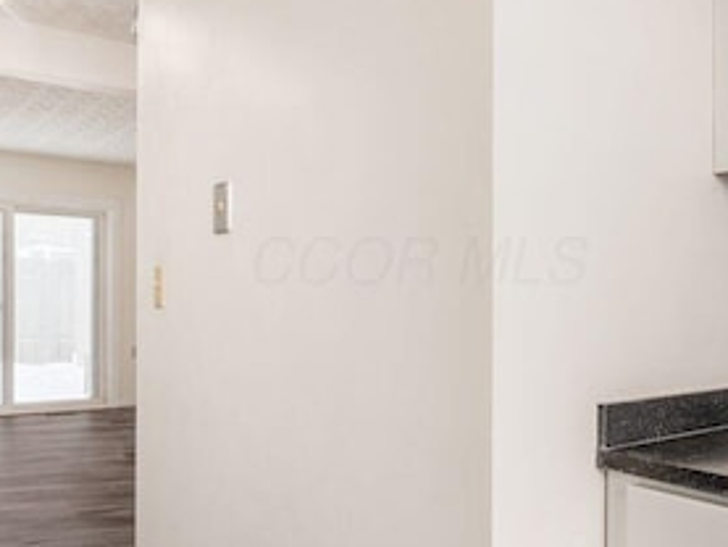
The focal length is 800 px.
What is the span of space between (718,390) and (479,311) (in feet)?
1.95

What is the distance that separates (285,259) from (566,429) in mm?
718

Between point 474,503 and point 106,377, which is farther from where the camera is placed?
point 106,377

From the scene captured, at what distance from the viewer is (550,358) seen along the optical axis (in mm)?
1209

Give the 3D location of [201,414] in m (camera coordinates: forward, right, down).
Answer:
(2.09, -0.41, 0.36)

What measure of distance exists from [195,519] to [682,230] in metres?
1.41

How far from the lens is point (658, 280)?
1359 mm

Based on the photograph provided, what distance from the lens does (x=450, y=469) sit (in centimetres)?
122

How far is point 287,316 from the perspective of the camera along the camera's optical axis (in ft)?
5.52

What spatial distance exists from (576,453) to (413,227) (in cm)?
44

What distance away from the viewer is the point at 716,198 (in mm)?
1480

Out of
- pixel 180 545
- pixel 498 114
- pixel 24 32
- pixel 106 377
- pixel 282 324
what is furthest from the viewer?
pixel 106 377

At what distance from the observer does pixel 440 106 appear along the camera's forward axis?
1.25 metres

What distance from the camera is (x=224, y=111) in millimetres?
1960

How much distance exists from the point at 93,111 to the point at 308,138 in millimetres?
4921

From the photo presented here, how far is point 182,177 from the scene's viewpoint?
2180 mm

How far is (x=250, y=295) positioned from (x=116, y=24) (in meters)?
3.37

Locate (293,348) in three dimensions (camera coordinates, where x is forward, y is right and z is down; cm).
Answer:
(167, -14, 15)

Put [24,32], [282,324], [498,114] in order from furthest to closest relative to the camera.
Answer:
1. [24,32]
2. [282,324]
3. [498,114]

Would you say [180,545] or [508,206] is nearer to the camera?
[508,206]

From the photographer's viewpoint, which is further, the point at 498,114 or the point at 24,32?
the point at 24,32

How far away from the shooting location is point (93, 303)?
861cm

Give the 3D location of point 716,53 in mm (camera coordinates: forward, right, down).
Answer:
(1470, 669, -416)
